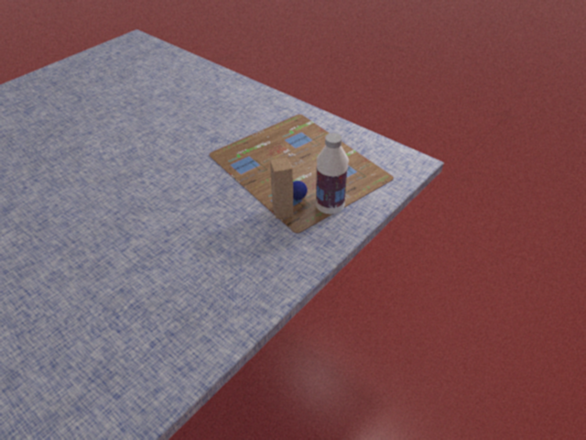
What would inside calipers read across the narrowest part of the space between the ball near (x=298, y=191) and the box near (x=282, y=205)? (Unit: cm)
0.7 cm
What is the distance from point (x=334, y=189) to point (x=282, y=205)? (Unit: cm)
10.4 cm
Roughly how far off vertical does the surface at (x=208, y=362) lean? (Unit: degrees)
90 deg
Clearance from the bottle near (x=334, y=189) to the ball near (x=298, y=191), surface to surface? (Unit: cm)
1.9 cm
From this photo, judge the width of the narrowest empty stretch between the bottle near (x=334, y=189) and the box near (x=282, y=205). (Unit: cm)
5.1 cm
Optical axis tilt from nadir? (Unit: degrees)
46 deg
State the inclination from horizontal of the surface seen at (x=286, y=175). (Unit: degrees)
90 deg
